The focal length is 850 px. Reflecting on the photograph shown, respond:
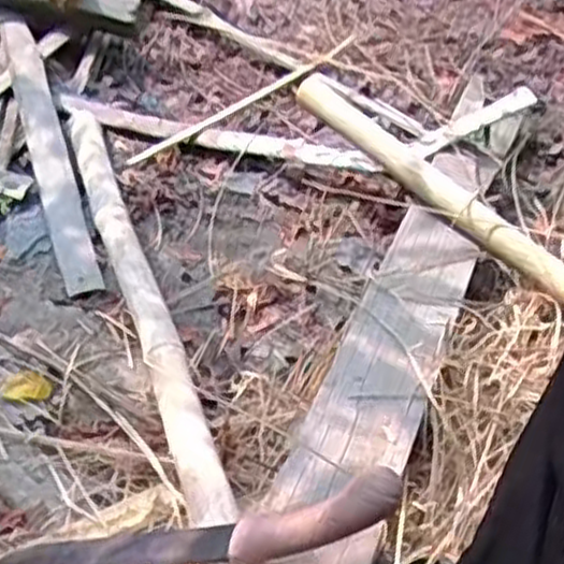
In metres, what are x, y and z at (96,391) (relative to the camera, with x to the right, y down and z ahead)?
(-0.201, 0.121, 0.931)

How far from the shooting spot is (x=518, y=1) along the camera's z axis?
1.560 m

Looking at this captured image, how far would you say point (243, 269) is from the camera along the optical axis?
1.076 metres

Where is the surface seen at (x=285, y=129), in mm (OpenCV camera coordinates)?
(7, -224, 1302)

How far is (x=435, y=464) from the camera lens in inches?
30.47

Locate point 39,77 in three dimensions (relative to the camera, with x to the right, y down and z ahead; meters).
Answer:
(-0.360, -0.300, 1.337)

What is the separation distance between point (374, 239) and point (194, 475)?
1.599 feet

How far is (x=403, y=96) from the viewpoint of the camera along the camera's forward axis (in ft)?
4.279

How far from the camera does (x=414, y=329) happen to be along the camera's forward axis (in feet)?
2.797

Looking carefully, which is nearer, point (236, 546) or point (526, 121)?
point (236, 546)

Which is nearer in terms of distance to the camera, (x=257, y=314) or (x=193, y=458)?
(x=193, y=458)

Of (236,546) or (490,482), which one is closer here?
(236,546)

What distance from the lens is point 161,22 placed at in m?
1.569

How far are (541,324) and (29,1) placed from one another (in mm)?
1020

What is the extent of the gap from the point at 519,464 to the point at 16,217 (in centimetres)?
81.3

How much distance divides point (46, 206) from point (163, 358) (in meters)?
0.415

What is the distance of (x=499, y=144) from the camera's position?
46.78 inches

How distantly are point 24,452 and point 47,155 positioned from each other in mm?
484

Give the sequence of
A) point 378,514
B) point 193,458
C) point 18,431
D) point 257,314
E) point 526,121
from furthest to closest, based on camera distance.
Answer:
1. point 526,121
2. point 257,314
3. point 18,431
4. point 193,458
5. point 378,514

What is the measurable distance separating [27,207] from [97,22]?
1.478ft

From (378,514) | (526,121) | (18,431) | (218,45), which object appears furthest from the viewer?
(218,45)

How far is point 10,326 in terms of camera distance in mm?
1020

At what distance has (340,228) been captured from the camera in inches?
43.68
